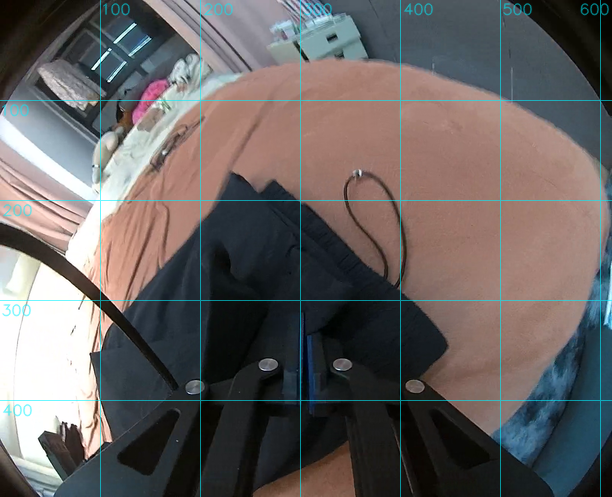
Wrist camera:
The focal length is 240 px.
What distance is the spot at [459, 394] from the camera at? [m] 0.123 m.
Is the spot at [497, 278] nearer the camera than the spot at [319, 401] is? No.
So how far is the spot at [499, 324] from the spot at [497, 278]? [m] 0.038 m.
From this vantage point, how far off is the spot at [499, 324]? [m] 0.131 m.
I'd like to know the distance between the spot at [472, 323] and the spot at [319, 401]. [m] 0.145 m.
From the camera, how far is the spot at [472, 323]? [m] 0.145 m.
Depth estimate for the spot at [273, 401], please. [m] 0.063 m.
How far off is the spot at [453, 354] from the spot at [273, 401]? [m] 0.146 m.
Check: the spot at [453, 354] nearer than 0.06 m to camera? No.
